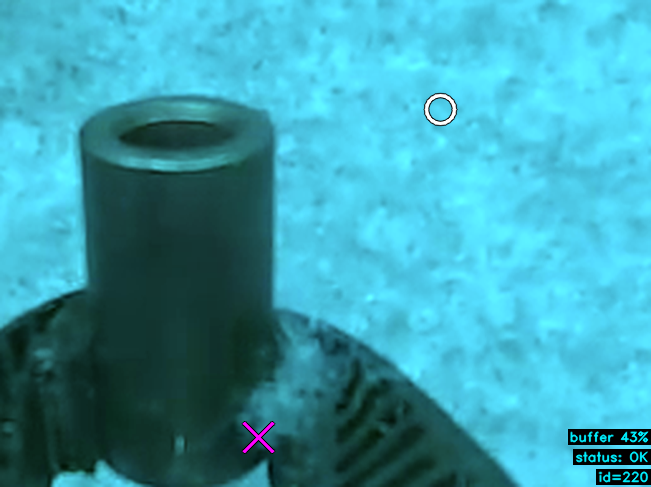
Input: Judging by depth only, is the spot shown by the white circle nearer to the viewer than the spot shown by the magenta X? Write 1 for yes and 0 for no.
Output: 0
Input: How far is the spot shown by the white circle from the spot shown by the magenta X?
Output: Best guess: 52 millimeters.
